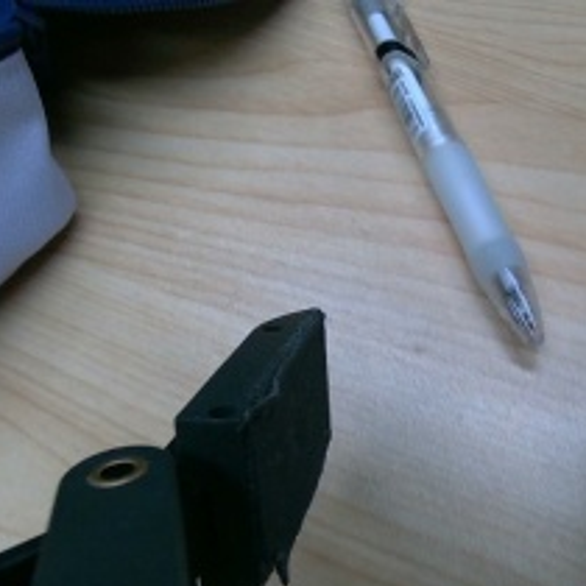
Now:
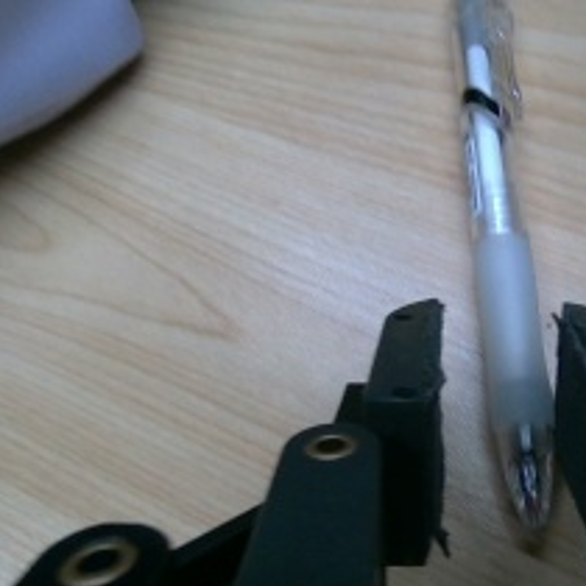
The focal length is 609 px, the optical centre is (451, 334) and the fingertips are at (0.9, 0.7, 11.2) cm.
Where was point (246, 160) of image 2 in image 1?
[192, 342]
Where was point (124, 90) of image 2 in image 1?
[56, 260]
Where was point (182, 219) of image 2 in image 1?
[119, 419]
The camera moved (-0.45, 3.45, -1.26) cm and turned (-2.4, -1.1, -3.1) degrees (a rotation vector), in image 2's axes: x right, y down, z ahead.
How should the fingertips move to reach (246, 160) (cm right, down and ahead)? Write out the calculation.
Same point in image 1: (192, 342)
Lens distortion: small
Corrected for the turn = (192, 342) rotated by (2.4, 1.1, 3.1) degrees = (206, 303)
Disparity in y = 303 - 160 = 143 px
Pixels from centre = 303 - 334 = -31 px
Depth = (focal length × move down - pixels from centre × move ahead) / disparity = (609 × 3.45 - (-31) × (-1.26)) / 143 = (2101.05 - 39.06) / 143 = 2061.99 / 143 = 14.4 cm
Right of the camera = (x - centre x) × depth / focal length = (246 - 451) × 14.4 / 609 = -4.8 cm
Down from the camera = (y - centre y) × depth / focal length = (160 - 334) × 14.4 / 609 = -4.1 cm
Offset = (right, down, depth) - fingertips = (-4.8, -4.1, 14.4) - (0.9, 0.7, 11.2) = (-5.7, -4.8, 3.2) cm
Between the fingers? no
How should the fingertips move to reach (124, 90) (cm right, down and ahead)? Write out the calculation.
Same point in image 1: (56, 260)
Lens distortion: small
Corrected for the turn = (56, 260) rotated by (2.4, 1.1, 3.1) degrees = (75, 214)
Disparity in y = 214 - 90 = 124 px
Pixels from centre = 214 - 334 = -120 px
Depth = (focal length × move down - pixels from centre × move ahead) / disparity = (609 × 3.45 - (-120) × (-1.26)) / 124 = (2101.05 - 151.2) / 124 = 1949.85 / 124 = 15.7 cm
Right of the camera = (x - centre x) × depth / focal length = (124 - 451) × 15.7 / 609 = -8.4 cm
Down from the camera = (y - centre y) × depth / focal length = (90 - 334) × 15.7 / 609 = -6.3 cm
Offset = (right, down, depth) - fingertips = (-8.4, -6.3, 15.7) - (0.9, 0.7, 11.2) = (-9.3, -7.0, 4.5) cm
Between the fingers? no
